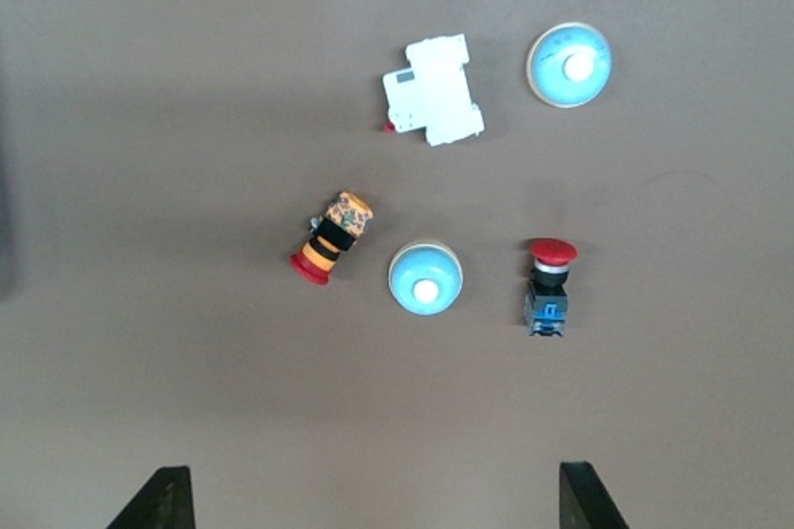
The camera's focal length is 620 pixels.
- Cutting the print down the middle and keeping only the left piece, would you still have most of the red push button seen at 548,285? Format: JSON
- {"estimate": "no"}
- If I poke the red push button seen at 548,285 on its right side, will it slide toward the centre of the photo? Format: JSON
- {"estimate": "yes"}
